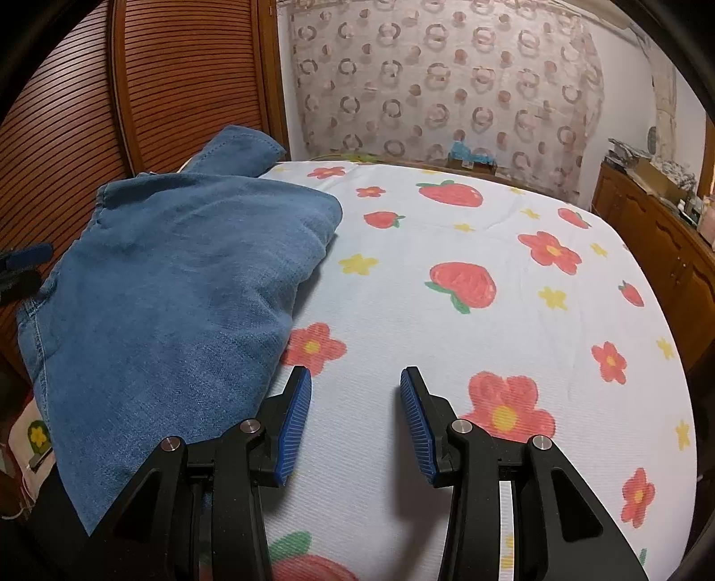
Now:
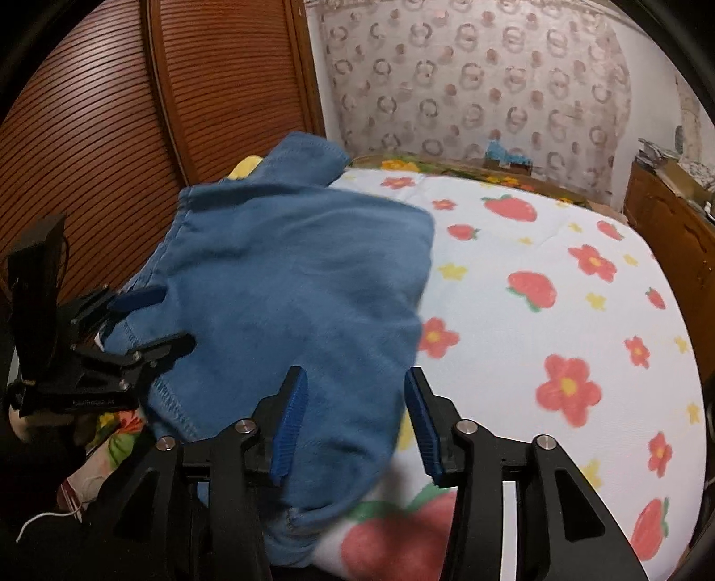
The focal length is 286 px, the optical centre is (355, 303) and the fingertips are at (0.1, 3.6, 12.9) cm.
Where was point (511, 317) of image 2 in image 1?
[427, 320]
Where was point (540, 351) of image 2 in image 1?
[463, 368]
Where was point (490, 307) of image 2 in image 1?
[400, 307]
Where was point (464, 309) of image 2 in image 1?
[362, 310]
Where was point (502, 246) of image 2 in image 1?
[431, 234]
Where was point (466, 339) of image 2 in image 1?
[357, 350]
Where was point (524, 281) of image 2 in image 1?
[452, 274]
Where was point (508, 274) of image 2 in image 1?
[432, 266]
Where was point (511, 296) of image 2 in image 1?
[431, 293]
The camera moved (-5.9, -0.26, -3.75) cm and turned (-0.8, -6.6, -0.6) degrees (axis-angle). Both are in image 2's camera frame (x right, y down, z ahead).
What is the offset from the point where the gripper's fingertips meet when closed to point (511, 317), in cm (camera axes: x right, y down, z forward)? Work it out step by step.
In image 1: (427, 320)
Lens distortion: too large to triangulate
Depth by eye ≈ 19.9 cm
Right of the camera ≈ 12.1 cm
Down from the camera ≈ 1.0 cm
From the fingertips = (right, down, depth) − fingertips = (12.1, 1.0, 19.9) − (0.1, 3.6, 12.9) = (12.0, -2.6, 7.0) cm
Would closing now pinch that exact spot? no
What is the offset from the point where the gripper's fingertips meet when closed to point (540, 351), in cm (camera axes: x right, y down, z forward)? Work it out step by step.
In image 1: (463, 368)
Lens distortion: too large to triangulate
Depth by eye ≈ 17.3 cm
Right of the camera ≈ 13.3 cm
Down from the camera ≈ 3.5 cm
From the fingertips = (right, down, depth) − fingertips = (13.3, 3.5, 17.3) − (0.1, 3.6, 12.9) = (13.2, -0.1, 4.4) cm
Would closing now pinch that exact spot? no
